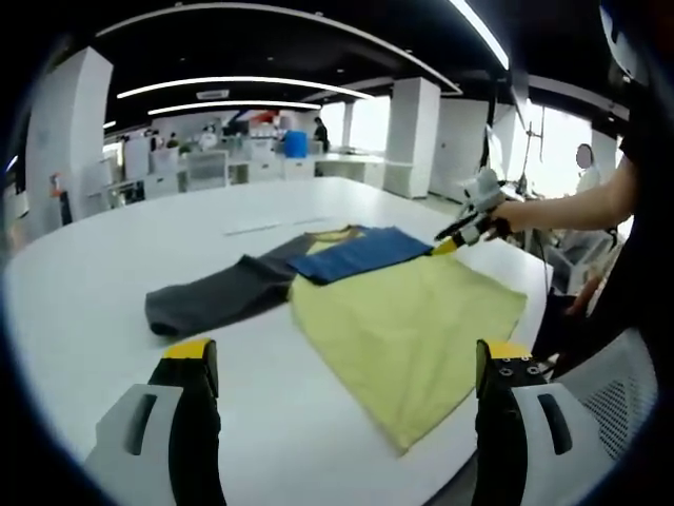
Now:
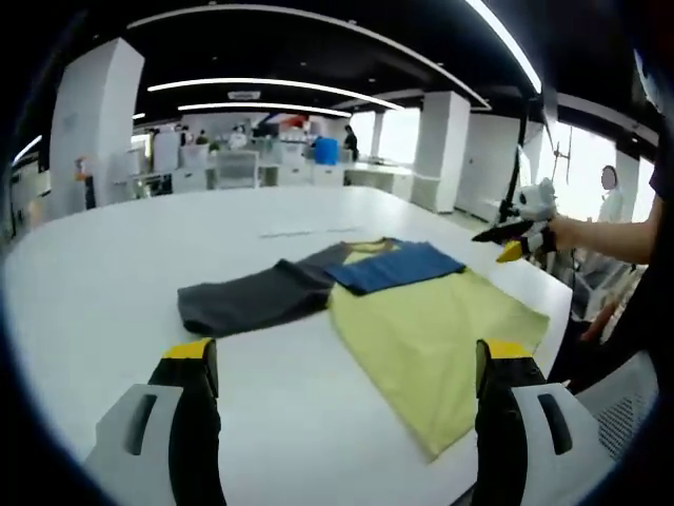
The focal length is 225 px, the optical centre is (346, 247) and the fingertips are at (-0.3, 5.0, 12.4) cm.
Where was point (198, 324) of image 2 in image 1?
[164, 326]
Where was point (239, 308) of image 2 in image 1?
[203, 307]
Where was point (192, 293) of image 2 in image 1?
[159, 296]
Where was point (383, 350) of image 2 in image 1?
[345, 339]
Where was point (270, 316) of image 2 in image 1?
[231, 313]
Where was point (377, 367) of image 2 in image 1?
[339, 357]
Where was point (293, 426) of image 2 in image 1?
[257, 421]
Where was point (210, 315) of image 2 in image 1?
[175, 317]
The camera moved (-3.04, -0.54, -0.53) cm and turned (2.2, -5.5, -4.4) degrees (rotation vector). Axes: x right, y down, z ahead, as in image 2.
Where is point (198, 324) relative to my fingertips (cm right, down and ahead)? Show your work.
Match in image 1: (164, 326)
Lens distortion: too large to triangulate
Estimated depth ≈ 21.8 cm
Right of the camera ≈ -18.0 cm
Down from the camera ≈ 9.4 cm
Offset = (right, down, depth) − fingertips = (-18.0, 9.4, 21.8) − (-0.3, 5.0, 12.4) = (-17.7, 4.4, 9.4) cm
Between the fingers? no
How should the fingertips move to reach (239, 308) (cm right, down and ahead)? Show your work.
Match in image 1: (203, 307)
Lens distortion: too large to triangulate
Estimated depth ≈ 27.0 cm
Right of the camera ≈ -14.4 cm
Down from the camera ≈ 8.2 cm
Offset = (right, down, depth) − fingertips = (-14.4, 8.2, 27.0) − (-0.3, 5.0, 12.4) = (-14.1, 3.2, 14.6) cm
Between the fingers? no
